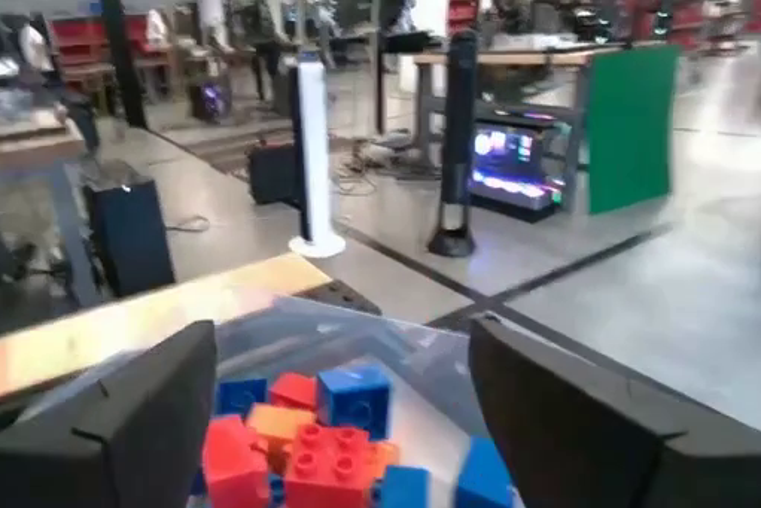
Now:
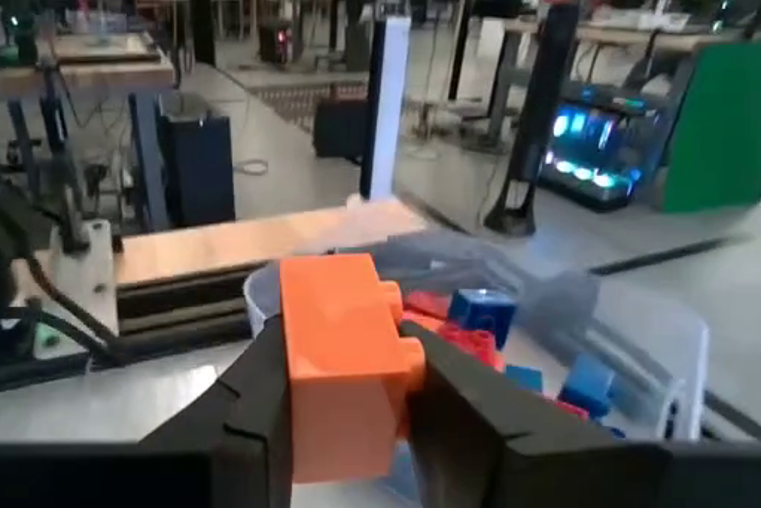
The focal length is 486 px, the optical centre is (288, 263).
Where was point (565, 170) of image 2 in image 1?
[494, 186]
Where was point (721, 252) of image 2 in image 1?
[648, 245]
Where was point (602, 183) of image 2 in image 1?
[531, 194]
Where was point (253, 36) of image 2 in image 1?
[184, 96]
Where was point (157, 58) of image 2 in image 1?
[63, 130]
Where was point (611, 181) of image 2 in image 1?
[539, 190]
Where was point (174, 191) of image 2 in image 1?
[108, 261]
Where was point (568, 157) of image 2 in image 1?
[495, 173]
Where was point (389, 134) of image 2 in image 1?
[319, 176]
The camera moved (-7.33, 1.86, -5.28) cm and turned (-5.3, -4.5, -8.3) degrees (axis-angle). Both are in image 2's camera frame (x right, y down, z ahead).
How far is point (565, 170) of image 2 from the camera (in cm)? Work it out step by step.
Match in image 1: (494, 186)
Lens distortion: small
Corrected for the turn = (494, 186) rotated by (5.3, 4.5, 8.3) degrees = (558, 171)
Parallax in x = 558 − 565 = -7 px, too small to triangulate
Depth by eye ≈ 260.2 cm
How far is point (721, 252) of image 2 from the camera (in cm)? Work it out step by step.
Match in image 1: (648, 245)
Lens distortion: small
Corrected for the turn = (648, 245) rotated by (5.3, 4.5, 8.3) degrees = (714, 256)
Parallax in x = 714 − 721 = -7 px, too small to triangulate
Depth by eye ≈ 208.4 cm
